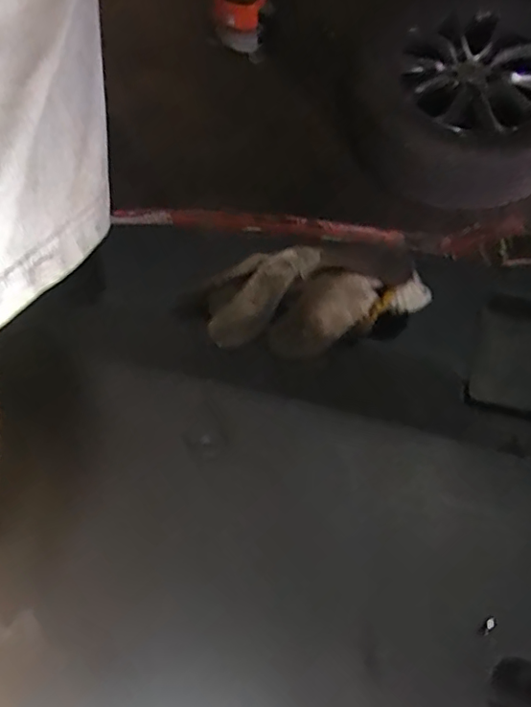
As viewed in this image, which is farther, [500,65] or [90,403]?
[500,65]

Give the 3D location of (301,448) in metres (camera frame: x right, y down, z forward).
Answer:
(0.017, 0.046, 0.264)

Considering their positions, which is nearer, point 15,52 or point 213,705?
point 15,52

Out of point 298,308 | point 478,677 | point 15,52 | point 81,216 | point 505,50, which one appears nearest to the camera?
point 15,52

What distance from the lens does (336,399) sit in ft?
0.91

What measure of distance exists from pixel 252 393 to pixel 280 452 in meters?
0.03

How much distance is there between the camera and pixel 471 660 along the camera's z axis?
23.4 centimetres

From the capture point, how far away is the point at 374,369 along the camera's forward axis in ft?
1.01

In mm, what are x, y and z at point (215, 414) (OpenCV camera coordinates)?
(-25, 30, 272)

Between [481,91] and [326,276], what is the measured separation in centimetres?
156.7

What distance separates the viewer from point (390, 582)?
245 millimetres

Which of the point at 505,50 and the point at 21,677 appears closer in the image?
the point at 21,677

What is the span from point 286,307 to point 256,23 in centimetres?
182.8

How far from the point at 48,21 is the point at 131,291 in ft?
0.62

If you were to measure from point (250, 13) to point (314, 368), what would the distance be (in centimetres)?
187.2

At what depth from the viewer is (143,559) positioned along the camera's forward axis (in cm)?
25.7

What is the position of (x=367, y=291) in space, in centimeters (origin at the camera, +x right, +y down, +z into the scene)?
(5.6, -3.4, 30.0)

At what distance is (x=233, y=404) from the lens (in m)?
0.27

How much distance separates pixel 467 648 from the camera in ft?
0.77

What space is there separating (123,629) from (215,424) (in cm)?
10.1

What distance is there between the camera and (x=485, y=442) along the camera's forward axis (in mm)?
269

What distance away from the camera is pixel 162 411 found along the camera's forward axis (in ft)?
0.90

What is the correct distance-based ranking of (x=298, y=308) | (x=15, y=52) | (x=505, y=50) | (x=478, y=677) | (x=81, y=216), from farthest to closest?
1. (x=505, y=50)
2. (x=298, y=308)
3. (x=81, y=216)
4. (x=478, y=677)
5. (x=15, y=52)
